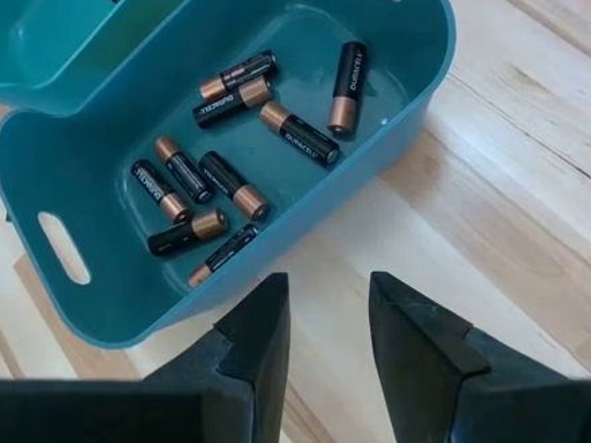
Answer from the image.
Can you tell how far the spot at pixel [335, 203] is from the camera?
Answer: 0.224 m
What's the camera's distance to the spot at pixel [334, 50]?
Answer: 0.251 m
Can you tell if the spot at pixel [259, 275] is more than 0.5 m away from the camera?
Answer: nope
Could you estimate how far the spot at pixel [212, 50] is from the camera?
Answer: 0.258 m
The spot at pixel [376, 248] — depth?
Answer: 0.232 m
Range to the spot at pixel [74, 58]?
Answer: 0.249 m
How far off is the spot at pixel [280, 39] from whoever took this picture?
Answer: 0.263 m
